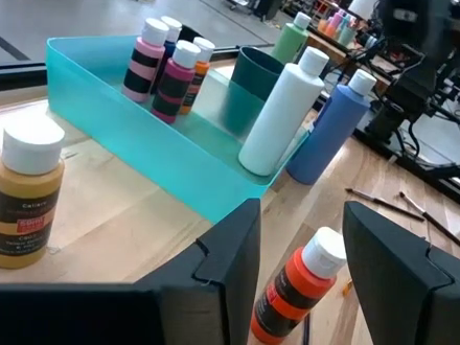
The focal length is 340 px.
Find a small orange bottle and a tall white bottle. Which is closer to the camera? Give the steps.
Small orange bottle: at (298, 283), depth ≈ 23.0 cm
Tall white bottle: at (278, 116), depth ≈ 39.2 cm
Compare the depths: 23.0 < 39.2
Closer: small orange bottle
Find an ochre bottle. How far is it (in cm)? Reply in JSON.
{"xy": [25, 192], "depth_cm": 18.9}
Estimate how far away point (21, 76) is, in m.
0.367
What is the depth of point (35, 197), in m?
0.193
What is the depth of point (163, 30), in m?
0.396
